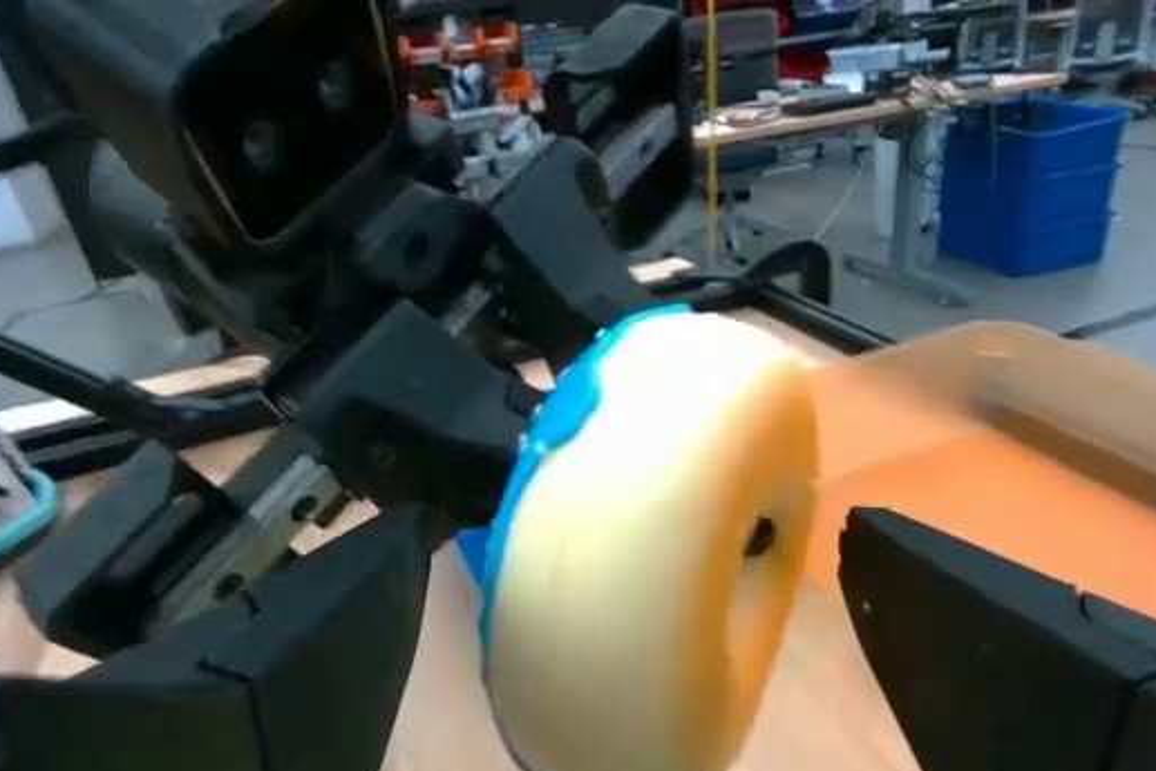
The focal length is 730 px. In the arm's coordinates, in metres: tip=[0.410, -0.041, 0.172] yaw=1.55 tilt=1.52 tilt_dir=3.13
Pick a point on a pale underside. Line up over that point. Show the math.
Pale underside: pixel (658, 537)
Spot straight below the gripper: (630, 529)
Offset right in the image: about 0.002 m
Offset up in the image: about -0.024 m
Image right, in the arm's axes = (cos(yaw), sin(yaw)) = (cos(1.55), sin(1.55)) = (0.021, 1.000)
Image up, in the arm's axes = (-sin(yaw), cos(yaw)) = (-1.000, 0.021)
Move = offset right * image right + offset up * image up = 0.002 * (0.021, 1.000) + (-0.024) * (-1.000, 0.021) = (0.024, 0.001) m
New position = tip + move = (0.410, -0.041) + (0.024, 0.001) = (0.434, -0.040) m
Length of the move = sqrt(0.024^2 + 0.001^2) = 0.024 m
Lined up before the move (within 0.02 m)? 0.024 >= 0.02, so no
